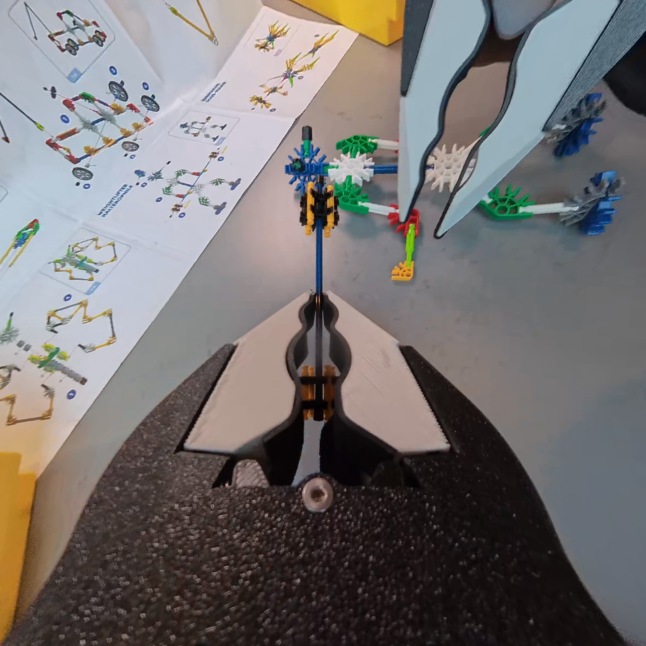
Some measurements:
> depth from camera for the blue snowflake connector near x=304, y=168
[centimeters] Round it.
19 cm.
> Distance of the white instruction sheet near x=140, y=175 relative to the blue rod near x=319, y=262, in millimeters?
264 mm.
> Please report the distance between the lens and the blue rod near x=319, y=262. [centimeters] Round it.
15 cm.
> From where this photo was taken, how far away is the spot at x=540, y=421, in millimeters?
151 mm.
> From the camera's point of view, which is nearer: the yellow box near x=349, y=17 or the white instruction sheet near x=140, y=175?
The white instruction sheet.
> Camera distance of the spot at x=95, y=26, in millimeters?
255 mm.
